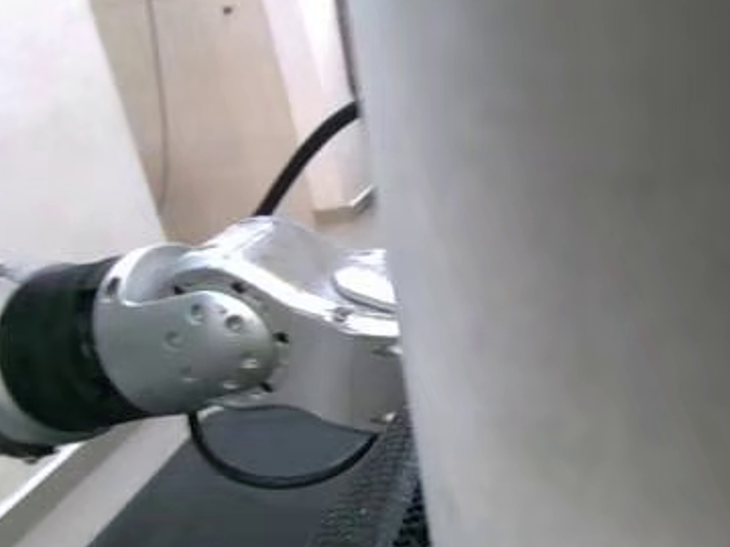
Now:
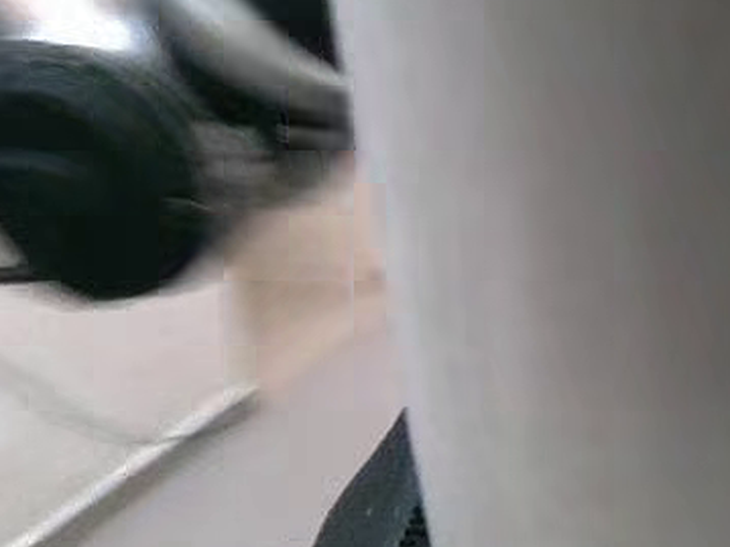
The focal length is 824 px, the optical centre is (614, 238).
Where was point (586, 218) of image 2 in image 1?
out of view
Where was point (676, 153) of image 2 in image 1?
out of view
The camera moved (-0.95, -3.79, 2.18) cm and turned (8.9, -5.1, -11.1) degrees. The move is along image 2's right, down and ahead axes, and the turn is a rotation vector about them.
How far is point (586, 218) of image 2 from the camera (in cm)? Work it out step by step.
Match in image 1: out of view, so can't triangulate
Estimated depth ~ 4.9 cm
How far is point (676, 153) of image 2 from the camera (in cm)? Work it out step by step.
Match in image 1: out of view, so can't triangulate
Estimated depth ~ 4.6 cm
